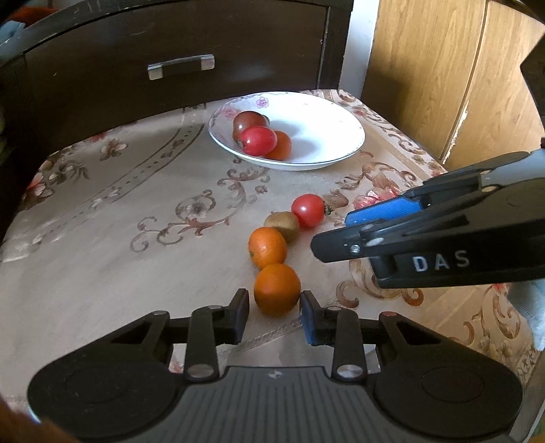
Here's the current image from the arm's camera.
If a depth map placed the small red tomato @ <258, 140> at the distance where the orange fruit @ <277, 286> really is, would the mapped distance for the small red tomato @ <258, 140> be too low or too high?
too low
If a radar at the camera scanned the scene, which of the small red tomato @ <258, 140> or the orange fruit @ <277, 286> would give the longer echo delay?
the small red tomato
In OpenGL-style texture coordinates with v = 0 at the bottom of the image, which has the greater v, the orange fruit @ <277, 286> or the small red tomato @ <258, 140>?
the small red tomato
